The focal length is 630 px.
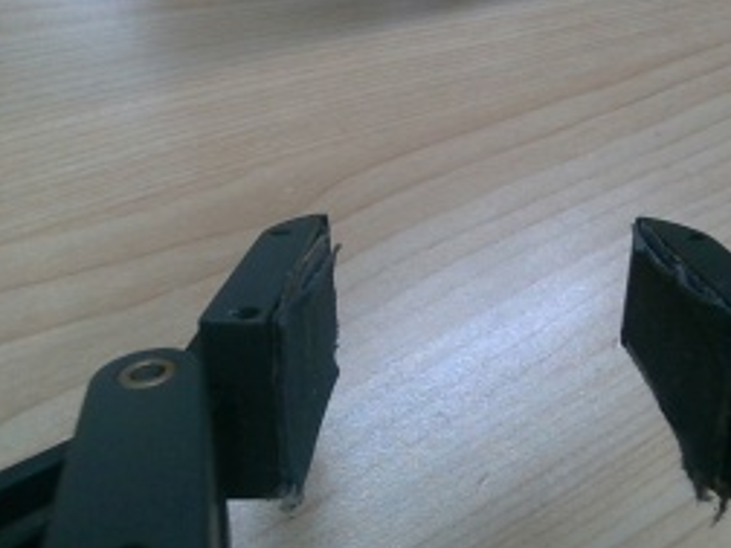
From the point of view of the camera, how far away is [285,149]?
177mm

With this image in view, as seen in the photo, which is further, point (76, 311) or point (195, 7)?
point (195, 7)

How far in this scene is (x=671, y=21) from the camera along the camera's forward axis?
0.233 m

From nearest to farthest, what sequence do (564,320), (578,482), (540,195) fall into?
1. (578,482)
2. (564,320)
3. (540,195)

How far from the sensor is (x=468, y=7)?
0.734 feet

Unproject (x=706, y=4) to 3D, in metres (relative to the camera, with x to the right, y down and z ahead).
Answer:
(0.140, -0.111, 0.243)

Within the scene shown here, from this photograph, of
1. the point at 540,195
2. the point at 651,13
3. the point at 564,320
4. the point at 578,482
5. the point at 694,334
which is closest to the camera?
the point at 694,334

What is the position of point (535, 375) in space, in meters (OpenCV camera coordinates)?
(0.040, 0.024, 0.145)

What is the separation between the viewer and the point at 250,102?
0.610 ft

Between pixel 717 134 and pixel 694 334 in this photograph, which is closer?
pixel 694 334

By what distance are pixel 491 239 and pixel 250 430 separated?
0.334 ft

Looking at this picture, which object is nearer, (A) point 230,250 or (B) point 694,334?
(B) point 694,334

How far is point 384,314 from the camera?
0.151 m

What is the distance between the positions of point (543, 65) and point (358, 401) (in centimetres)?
13.7

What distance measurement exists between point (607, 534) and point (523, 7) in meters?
0.184

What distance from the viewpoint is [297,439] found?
8.6 centimetres

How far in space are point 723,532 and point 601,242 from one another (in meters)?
0.078

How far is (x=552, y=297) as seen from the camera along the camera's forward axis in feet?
0.517

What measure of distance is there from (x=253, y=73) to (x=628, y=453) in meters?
0.147

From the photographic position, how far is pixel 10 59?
186 mm

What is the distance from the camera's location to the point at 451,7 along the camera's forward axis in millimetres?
223

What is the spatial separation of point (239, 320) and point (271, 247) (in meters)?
0.022

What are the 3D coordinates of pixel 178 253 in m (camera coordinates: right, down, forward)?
(-0.044, -0.005, 0.156)
